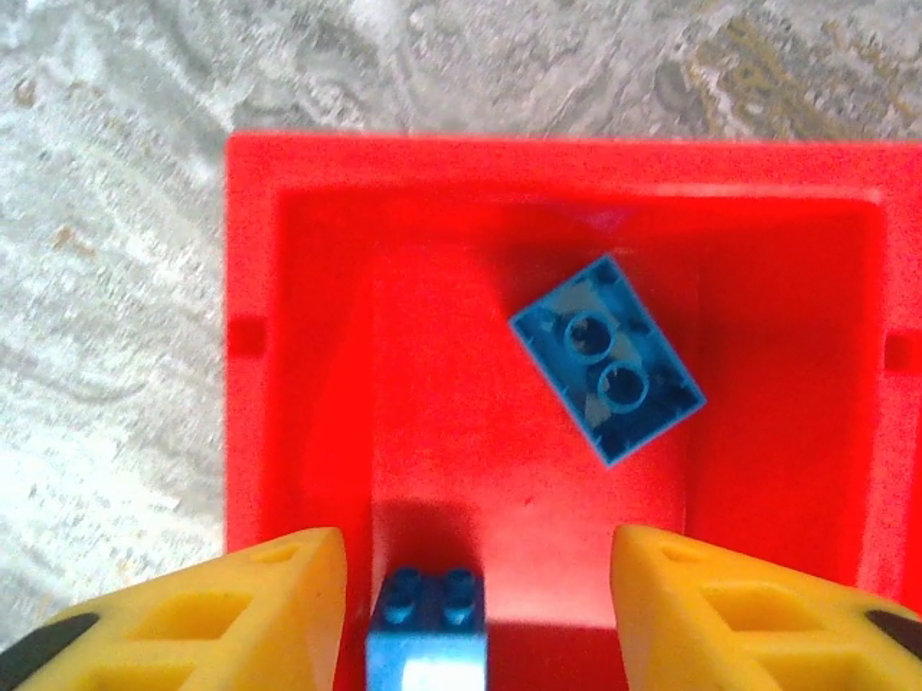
In the photo, is the blue lego located at (600,349) right or left of the red tray located at (395,418)?
=> Right
Does moving the gripper forward 40 mm result in the fingertips passing the blue lego located at (600,349)? (Y/N)
=> N
